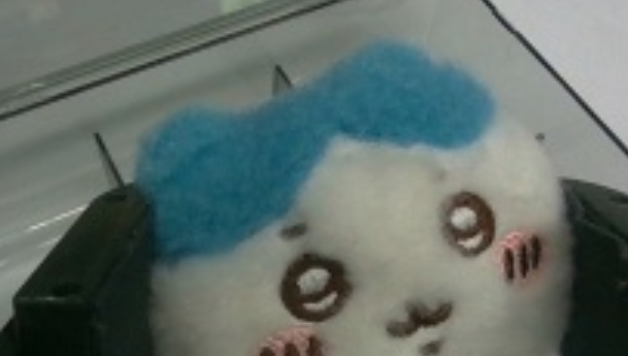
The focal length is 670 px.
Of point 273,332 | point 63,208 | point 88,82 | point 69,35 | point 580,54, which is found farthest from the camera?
point 580,54

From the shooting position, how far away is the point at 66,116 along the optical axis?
185 mm

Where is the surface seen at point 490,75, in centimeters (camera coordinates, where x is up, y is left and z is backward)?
(3.2, -5.6, -21.7)

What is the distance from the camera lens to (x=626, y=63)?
26.2cm

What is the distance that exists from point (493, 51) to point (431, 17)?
0.100 feet

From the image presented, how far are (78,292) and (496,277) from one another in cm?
4.6

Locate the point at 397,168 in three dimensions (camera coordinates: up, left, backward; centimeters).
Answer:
(0.1, -0.9, -7.6)

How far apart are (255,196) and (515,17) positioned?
22.4cm

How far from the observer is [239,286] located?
0.073 metres

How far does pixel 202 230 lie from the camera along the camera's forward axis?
75 mm

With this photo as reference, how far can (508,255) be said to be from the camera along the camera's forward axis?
0.078 meters

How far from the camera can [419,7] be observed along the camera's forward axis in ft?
0.743

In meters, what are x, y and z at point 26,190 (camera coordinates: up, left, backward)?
(-0.004, 0.087, -0.200)

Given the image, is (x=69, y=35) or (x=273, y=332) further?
(x=69, y=35)

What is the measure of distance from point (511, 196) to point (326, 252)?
2.4 cm

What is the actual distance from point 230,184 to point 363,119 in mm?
17

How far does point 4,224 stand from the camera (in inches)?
7.73

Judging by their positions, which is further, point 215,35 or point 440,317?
point 215,35

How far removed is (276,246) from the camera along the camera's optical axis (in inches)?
2.88

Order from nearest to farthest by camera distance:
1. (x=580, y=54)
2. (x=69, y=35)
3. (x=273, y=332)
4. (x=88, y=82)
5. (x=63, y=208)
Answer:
1. (x=273, y=332)
2. (x=88, y=82)
3. (x=63, y=208)
4. (x=69, y=35)
5. (x=580, y=54)

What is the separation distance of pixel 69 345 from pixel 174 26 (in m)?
0.201

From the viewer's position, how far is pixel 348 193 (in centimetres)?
7.4

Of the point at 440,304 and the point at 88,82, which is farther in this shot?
the point at 88,82
